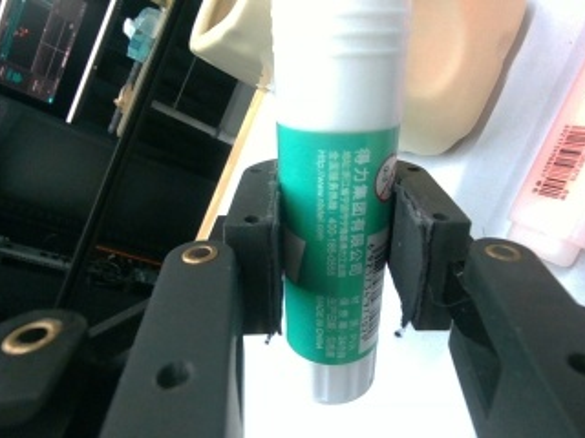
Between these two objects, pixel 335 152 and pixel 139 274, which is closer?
pixel 335 152

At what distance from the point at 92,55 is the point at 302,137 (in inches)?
65.99

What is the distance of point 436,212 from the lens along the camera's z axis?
7.7 cm

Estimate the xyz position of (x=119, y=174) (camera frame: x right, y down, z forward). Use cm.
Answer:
(-44.5, -11.6, 104.4)

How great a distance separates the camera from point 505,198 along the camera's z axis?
14.4cm

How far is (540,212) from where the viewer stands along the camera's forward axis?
0.117 m

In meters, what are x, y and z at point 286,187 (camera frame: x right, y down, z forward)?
(-0.001, -0.007, 0.083)

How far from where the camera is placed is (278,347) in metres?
0.240

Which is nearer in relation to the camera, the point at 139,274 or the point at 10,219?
the point at 10,219

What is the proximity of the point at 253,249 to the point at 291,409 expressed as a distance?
0.165m

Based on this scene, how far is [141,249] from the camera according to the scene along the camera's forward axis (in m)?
1.815

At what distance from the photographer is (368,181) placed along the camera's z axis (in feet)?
0.257

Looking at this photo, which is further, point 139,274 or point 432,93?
point 139,274

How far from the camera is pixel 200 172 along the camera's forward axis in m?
1.645

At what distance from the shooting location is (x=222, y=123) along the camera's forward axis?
167.2 cm

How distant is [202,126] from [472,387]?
163.0 centimetres

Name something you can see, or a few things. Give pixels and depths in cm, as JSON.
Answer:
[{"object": "glue stick", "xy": [339, 183], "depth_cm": 7.7}, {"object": "lit screen", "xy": [37, 46], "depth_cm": 144.0}]

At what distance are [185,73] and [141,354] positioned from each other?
1.680 m
